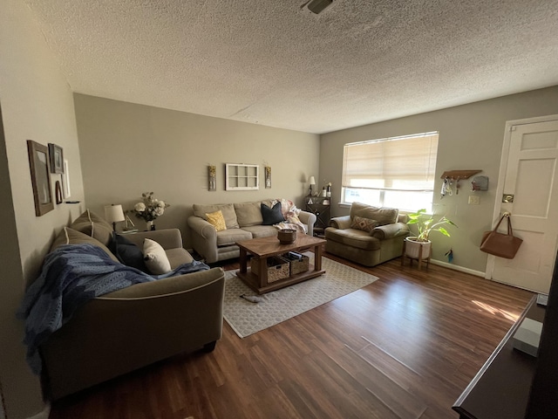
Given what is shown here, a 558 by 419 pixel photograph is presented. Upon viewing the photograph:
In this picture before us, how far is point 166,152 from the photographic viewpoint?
364cm

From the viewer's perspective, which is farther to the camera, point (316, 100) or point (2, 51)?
point (316, 100)

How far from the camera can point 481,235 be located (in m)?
3.10

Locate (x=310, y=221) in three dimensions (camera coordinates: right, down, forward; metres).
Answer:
(0.63, 0.23, 4.40)

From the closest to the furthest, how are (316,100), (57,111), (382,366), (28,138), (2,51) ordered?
1. (2,51)
2. (28,138)
3. (382,366)
4. (57,111)
5. (316,100)

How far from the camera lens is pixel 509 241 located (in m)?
2.79

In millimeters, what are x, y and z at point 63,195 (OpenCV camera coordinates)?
(-1945, -122, 2006)

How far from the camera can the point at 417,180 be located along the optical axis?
3775 millimetres

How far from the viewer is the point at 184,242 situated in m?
3.94

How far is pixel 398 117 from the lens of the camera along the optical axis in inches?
153

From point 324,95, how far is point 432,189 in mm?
2304

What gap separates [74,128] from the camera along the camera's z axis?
9.31 ft

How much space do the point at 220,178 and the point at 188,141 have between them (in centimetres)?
82

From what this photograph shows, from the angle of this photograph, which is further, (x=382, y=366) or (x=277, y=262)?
(x=277, y=262)

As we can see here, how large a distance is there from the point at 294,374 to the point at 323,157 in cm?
471

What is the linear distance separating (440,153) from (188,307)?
3961 millimetres

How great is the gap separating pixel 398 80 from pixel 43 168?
322 centimetres

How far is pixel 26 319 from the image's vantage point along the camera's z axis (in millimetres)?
1083

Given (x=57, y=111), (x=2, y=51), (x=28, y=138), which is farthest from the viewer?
(x=57, y=111)

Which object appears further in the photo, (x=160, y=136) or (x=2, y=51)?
(x=160, y=136)

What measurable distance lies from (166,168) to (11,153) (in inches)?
105

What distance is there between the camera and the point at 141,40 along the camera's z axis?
1.77m

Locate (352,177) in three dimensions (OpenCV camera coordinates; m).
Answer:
(1.60, -0.69, 4.84)
